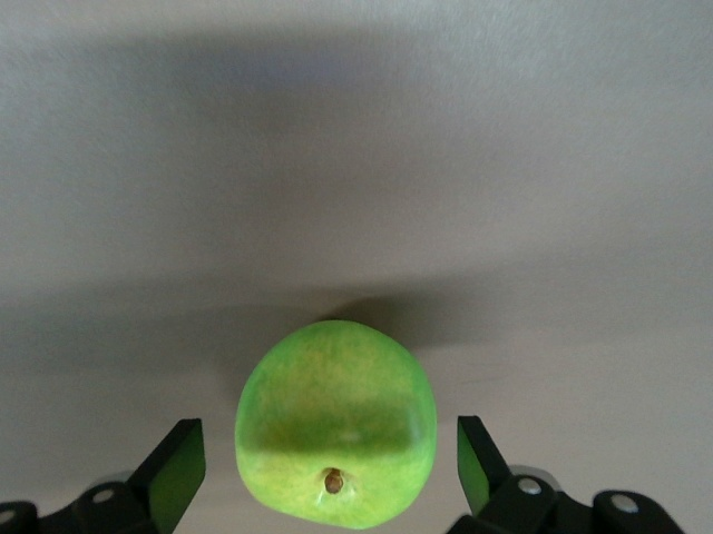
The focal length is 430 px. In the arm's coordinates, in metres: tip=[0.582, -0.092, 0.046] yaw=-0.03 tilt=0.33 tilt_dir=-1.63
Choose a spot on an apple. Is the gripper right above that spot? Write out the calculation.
Apple: pixel (335, 423)
Spot straight below the gripper: (330, 425)
Error right in the picture ≈ 0.004 m
Error up in the picture ≈ 0.016 m
Picture right, in the arm's axes = (cos(yaw), sin(yaw)) = (cos(-0.03), sin(-0.03)) = (1.000, -0.030)
Picture up, in the arm's axes = (-sin(yaw), cos(yaw)) = (0.030, 1.000)
Move = error right × picture right + error up × picture up = 0.004 × (1.000, -0.030) + 0.016 × (0.030, 1.000) = (0.004, 0.016) m
New position = tip + move = (0.582, -0.092) + (0.004, 0.016) = (0.586, -0.076) m
Length of the move = √(0.004² + 0.016²) = 0.016 m
Lined up (within 0.02 m)? 0.016 < 0.02, so yes
